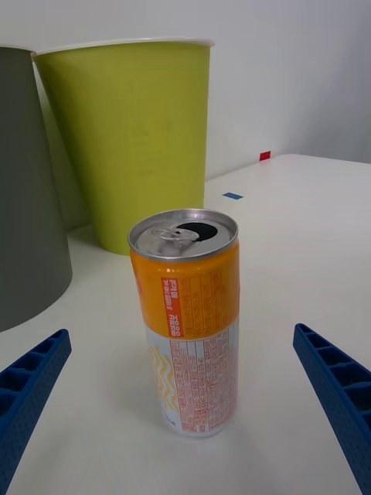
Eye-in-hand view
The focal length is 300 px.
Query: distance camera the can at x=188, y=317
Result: 13.7 cm
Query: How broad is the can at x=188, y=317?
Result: 4.6 cm
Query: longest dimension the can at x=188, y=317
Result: 13.4 cm
